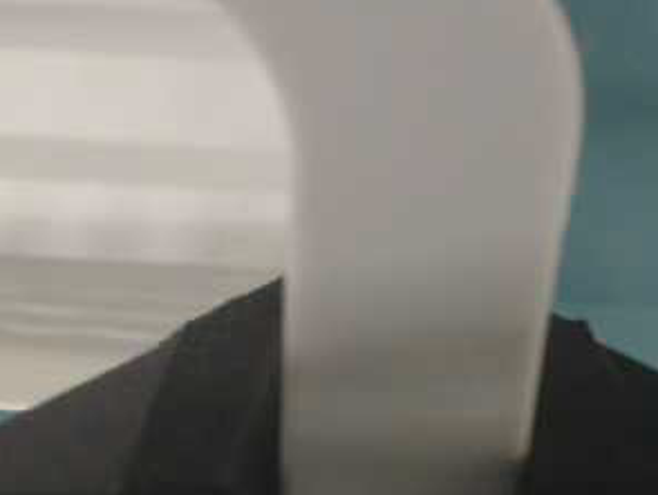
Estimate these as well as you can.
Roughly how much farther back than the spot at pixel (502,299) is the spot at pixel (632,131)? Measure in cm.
40.8 centimetres more distance.
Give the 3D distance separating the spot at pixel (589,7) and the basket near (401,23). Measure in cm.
My estimate is 41.2 centimetres.
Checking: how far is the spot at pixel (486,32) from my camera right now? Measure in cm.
Roughly 9.4 centimetres from the viewpoint.
